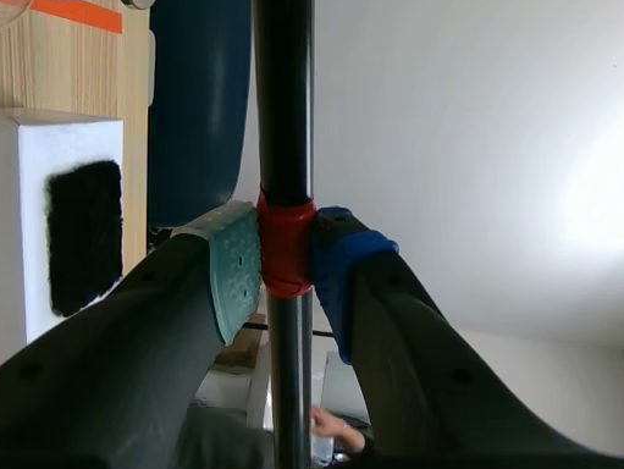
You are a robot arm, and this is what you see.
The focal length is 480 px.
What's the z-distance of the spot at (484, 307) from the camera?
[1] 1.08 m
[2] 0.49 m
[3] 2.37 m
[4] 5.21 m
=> 3
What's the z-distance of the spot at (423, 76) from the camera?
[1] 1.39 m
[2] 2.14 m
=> 1
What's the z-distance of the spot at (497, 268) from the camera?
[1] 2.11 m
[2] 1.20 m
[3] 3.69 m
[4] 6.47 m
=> 1
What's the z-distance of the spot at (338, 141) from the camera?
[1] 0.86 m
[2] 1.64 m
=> 2
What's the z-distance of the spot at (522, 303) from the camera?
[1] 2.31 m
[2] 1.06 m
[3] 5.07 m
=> 1
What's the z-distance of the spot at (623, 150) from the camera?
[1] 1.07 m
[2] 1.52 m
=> 2
